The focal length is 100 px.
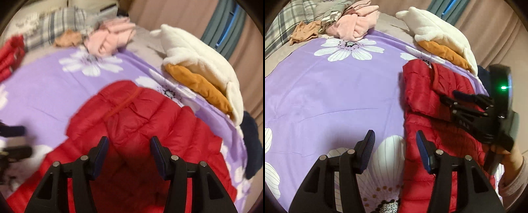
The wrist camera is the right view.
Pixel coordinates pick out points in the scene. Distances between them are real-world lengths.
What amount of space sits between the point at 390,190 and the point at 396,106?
173mm

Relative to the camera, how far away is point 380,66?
29.7 cm

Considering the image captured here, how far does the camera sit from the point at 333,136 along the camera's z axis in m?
0.141

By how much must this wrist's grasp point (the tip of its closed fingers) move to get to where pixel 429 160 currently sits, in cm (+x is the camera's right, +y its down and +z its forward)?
(2.7, 0.8, -5.9)

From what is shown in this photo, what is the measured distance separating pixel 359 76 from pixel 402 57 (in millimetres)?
241

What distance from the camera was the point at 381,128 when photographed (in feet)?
0.602

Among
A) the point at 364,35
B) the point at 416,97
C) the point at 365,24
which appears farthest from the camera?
the point at 364,35

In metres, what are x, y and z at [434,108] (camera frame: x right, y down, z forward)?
(0.080, 0.001, 0.203)

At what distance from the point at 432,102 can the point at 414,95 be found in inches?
1.68

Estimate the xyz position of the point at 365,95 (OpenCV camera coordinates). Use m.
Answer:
(-0.067, -0.026, 0.213)

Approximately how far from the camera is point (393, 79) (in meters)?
0.283

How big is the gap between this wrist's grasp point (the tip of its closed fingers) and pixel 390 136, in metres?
0.055

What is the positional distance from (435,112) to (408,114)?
5.7cm

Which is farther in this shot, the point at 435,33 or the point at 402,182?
the point at 435,33

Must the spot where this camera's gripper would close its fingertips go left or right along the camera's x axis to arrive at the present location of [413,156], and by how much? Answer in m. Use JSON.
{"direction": "right", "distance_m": 0.030}

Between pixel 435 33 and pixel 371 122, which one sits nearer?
pixel 371 122

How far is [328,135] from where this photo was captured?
0.455 feet

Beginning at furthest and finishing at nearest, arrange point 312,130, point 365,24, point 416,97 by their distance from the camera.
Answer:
point 365,24 > point 416,97 > point 312,130

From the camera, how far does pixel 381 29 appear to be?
1.378 feet

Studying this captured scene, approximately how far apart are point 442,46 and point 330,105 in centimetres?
53.2

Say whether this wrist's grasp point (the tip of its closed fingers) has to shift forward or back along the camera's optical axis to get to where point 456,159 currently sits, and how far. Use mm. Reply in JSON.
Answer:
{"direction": "back", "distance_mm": 62}

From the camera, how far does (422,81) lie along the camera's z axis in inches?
8.71

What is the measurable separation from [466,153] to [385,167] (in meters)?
0.190

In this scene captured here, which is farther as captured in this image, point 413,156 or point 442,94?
point 442,94

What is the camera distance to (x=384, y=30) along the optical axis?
422 millimetres

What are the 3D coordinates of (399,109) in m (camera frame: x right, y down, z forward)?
(0.007, 0.003, 0.227)

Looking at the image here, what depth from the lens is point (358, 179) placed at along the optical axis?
11.7 cm
